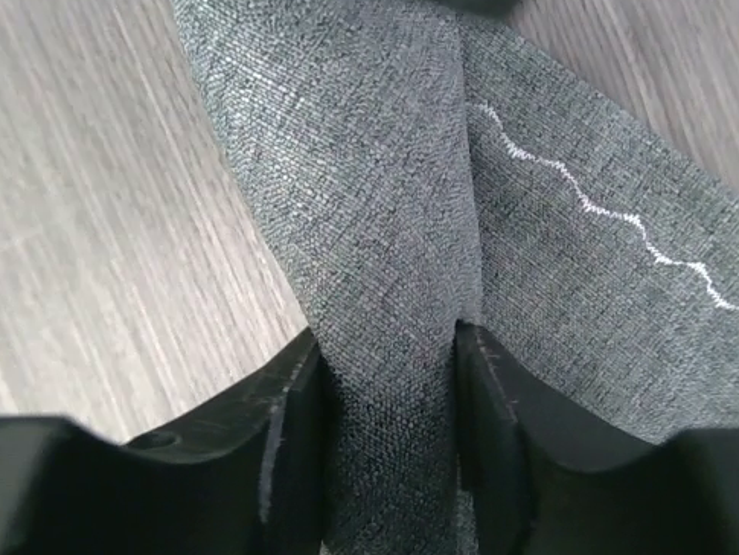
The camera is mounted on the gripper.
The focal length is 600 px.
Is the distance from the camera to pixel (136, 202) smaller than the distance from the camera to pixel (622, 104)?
No
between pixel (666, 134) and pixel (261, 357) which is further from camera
pixel (261, 357)
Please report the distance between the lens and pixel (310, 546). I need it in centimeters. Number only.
10.8
